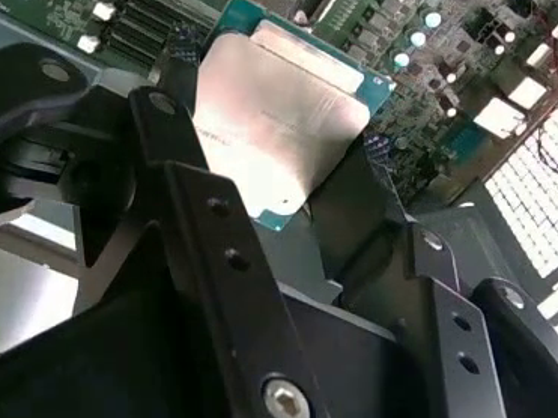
What's the distance between the cpu near 275,121 and the surface at 260,27? Answer in inches.
=> Looks like 0.9 inches.
Give an estimate of the distance between the surface at 477,313 and the surface at 417,69. Answer in inches.
=> Estimated: 10.1 inches.
distance from the surface at 80,149 to the surface at 87,47? Answer in inches.
=> Around 8.5 inches.
Please report the distance between the lens and the cpu near 275,121. Answer in inches.
=> Its depth is about 5.6 inches.
